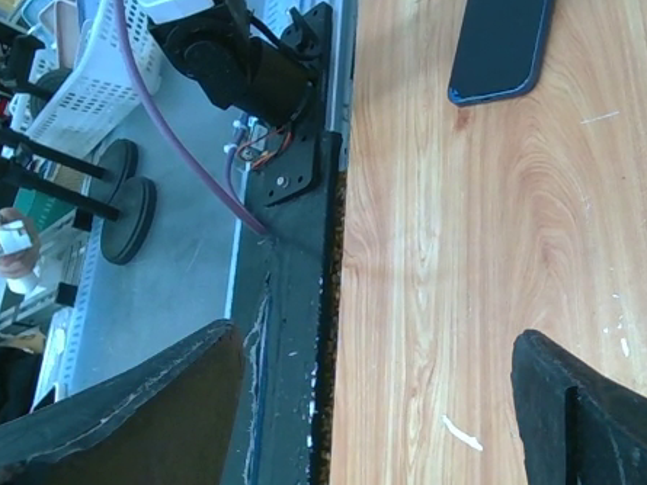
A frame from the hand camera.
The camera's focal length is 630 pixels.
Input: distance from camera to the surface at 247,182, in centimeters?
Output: 61.0
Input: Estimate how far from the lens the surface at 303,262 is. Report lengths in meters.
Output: 0.513
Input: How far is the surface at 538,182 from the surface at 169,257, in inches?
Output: 17.9
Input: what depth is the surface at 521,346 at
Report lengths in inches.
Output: 5.1
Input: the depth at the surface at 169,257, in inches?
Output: 27.6
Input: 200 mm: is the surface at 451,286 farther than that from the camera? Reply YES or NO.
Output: YES
